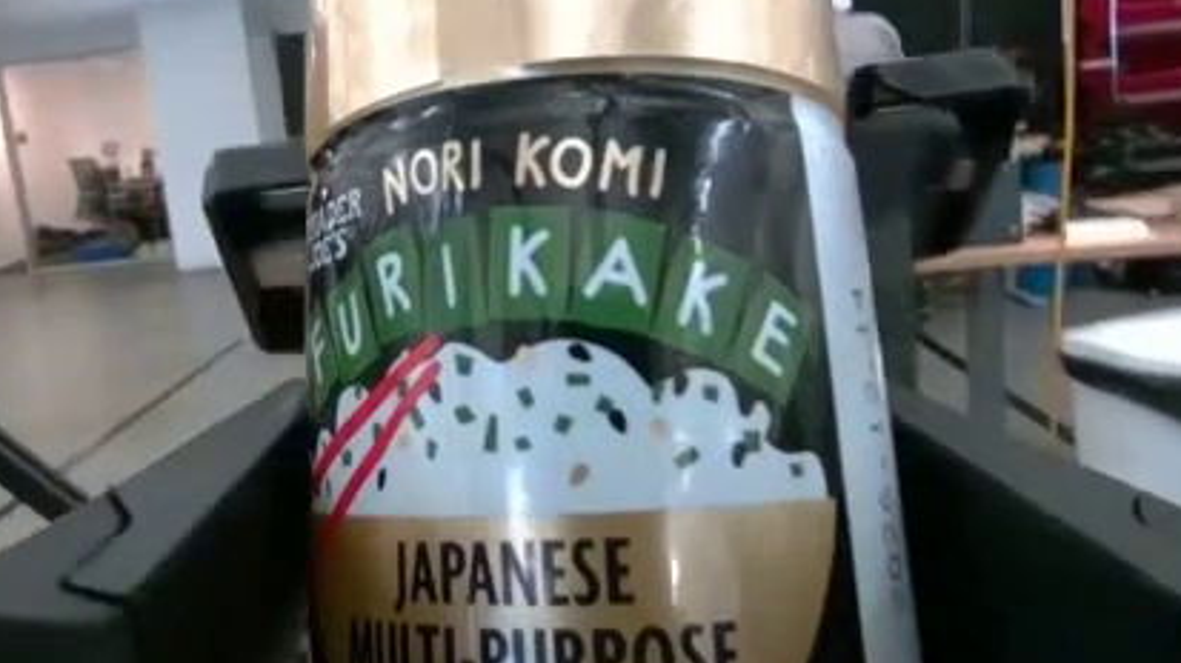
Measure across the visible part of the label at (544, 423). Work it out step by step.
Physical size ≈ 4.4 cm
Endpoints: (322, 429), (834, 417)
Apparent size = √((834 - 322)² + (429 - 417)²) = 512 px
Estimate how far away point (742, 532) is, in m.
0.072
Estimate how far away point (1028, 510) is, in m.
0.072
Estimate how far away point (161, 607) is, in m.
0.062
